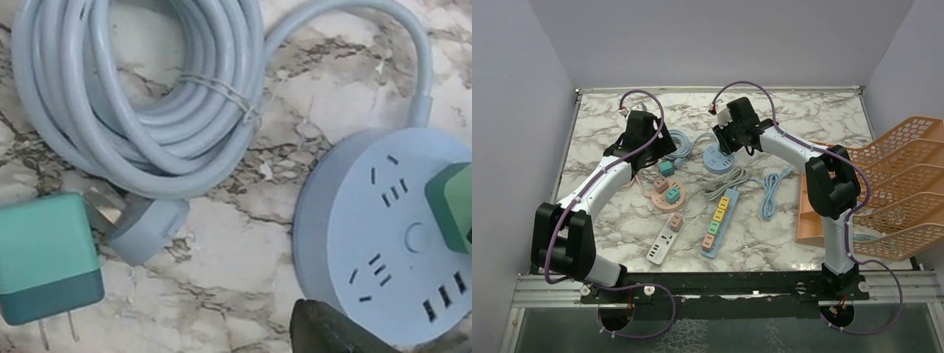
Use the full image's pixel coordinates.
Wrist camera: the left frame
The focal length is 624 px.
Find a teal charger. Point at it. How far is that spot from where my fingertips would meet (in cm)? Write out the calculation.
Where the fingertips would meet: at (139, 313), depth ≈ 14.9 cm
Teal charger: at (40, 259), depth ≈ 24.0 cm
Ahead = object depth - fingertip depth = 24.0 - 14.9 = 9.1 cm
Right of the fingertips ≈ -4.2 cm
Down from the fingertips ≈ -1.0 cm
Distance = √(ahead² + right² + down²) = √(9.1² + (-4.2)² + (-1.0)²) = 10.1 cm
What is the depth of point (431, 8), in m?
0.332
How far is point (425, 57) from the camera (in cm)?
32.1
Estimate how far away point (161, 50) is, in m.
0.276
